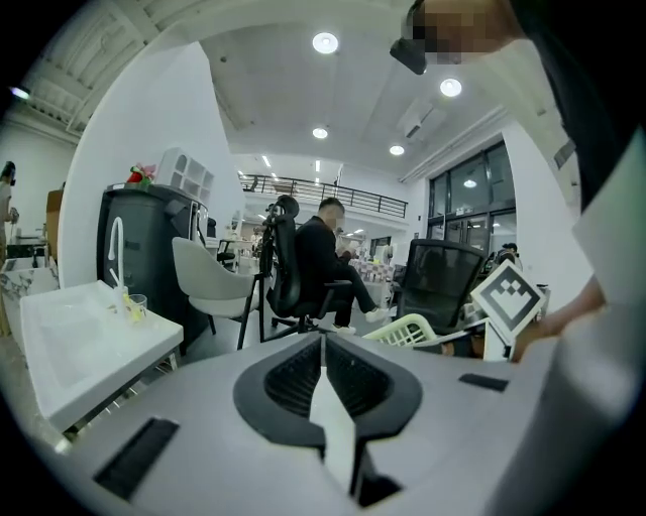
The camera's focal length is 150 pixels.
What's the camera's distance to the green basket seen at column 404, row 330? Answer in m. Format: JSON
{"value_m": 0.2}

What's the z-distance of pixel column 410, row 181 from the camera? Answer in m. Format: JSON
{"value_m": 5.8}

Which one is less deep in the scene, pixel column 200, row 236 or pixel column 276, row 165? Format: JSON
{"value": "pixel column 200, row 236"}

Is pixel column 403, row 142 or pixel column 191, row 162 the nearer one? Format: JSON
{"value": "pixel column 191, row 162"}

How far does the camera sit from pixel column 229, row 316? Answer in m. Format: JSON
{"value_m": 0.7}

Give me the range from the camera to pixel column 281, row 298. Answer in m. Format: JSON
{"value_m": 1.0}

